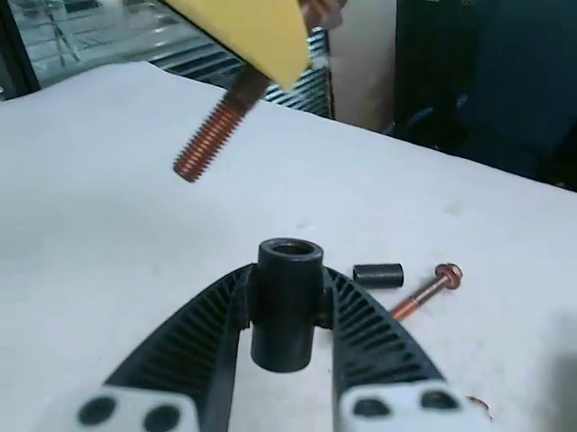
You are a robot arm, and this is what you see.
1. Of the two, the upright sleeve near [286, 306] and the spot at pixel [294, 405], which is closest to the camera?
upright sleeve near [286, 306]
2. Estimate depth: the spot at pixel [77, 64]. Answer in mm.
725
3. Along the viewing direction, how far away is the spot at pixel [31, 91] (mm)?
650
